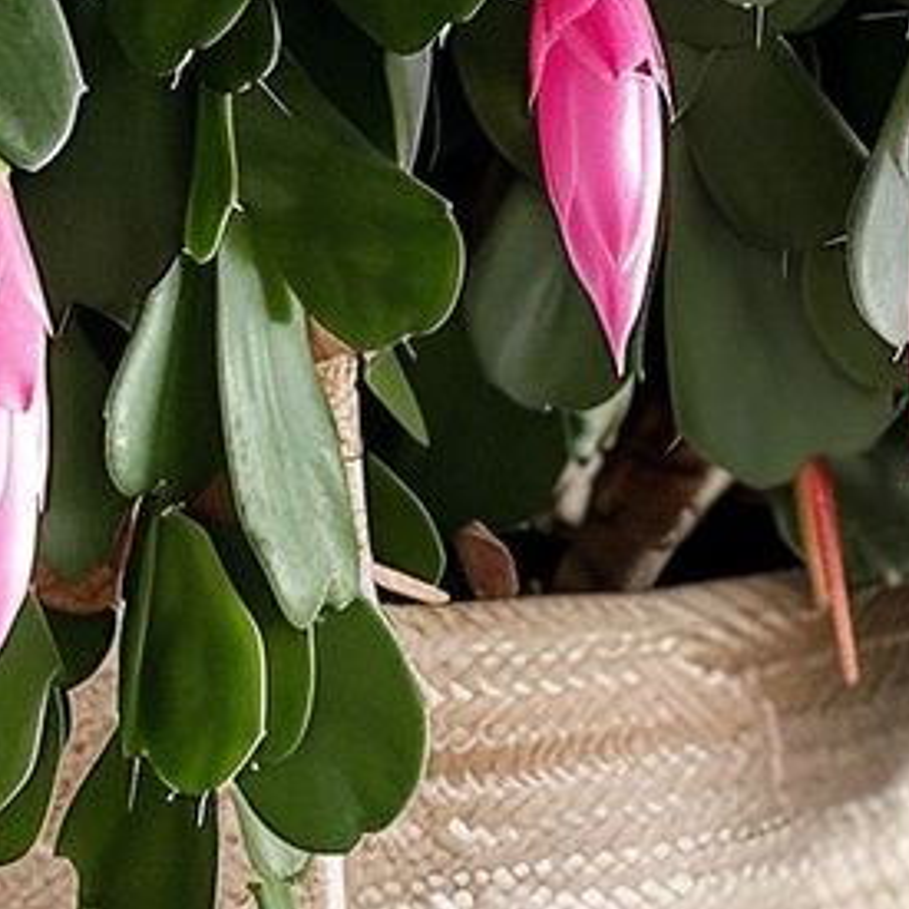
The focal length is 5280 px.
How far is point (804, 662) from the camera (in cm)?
66.5
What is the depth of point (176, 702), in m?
0.578
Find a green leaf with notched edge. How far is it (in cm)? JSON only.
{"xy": [282, 437], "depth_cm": 59.1}
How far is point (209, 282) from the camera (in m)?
0.600
